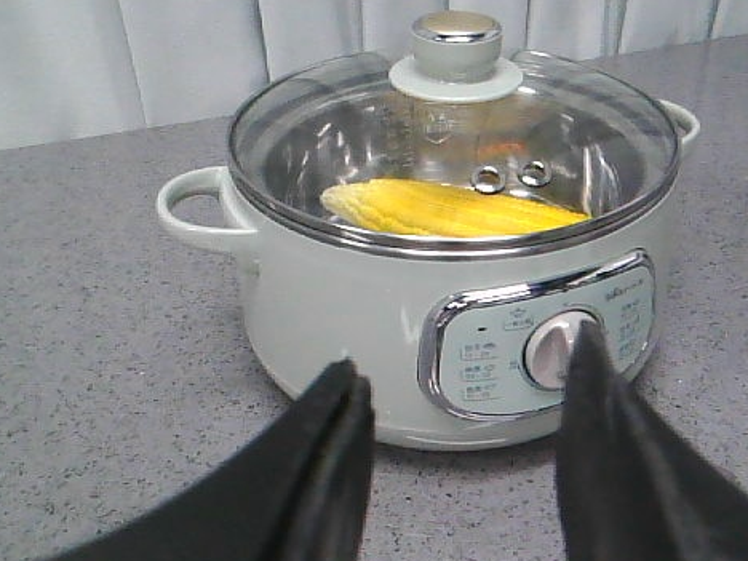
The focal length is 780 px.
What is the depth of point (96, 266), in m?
0.544
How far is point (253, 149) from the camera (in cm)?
39.7
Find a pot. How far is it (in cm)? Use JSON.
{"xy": [459, 325], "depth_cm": 33.1}
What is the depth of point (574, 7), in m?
0.879
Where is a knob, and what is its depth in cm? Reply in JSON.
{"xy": [552, 341], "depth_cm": 34.1}
